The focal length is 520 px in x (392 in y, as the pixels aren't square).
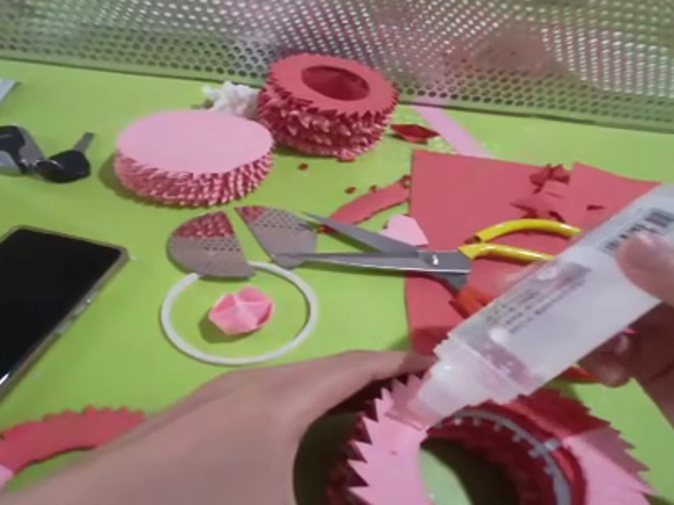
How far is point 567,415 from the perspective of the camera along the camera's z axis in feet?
0.696

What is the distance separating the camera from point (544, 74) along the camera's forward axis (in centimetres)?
58.3

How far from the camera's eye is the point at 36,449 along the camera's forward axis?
0.220 m

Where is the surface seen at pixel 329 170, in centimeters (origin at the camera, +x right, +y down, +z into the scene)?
(-0.7, -8.9, 42.3)

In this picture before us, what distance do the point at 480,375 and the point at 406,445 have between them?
1.76 inches

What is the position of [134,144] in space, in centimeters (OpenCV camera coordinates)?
(-14.0, -9.9, 35.3)

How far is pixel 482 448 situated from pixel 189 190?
269 millimetres

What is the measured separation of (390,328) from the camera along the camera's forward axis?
0.306 metres

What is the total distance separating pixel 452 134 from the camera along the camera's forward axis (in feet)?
1.625

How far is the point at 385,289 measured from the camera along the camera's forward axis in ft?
1.069

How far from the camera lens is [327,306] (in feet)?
1.020

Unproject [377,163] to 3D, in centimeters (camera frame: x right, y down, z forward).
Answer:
(3.3, -10.0, 43.8)

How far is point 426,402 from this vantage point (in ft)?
0.629

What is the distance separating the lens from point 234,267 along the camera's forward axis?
0.320 meters
